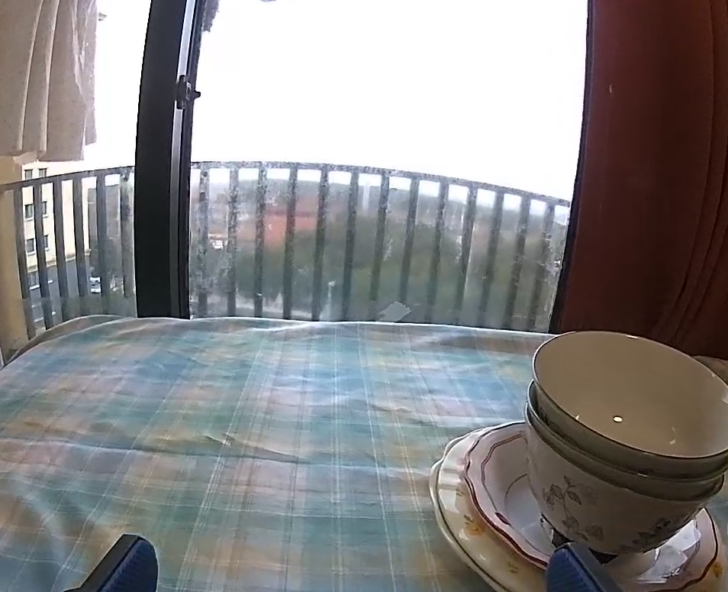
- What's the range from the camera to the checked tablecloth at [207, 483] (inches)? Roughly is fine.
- 12in
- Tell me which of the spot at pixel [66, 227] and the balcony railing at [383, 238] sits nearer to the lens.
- the balcony railing at [383, 238]
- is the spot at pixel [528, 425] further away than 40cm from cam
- no
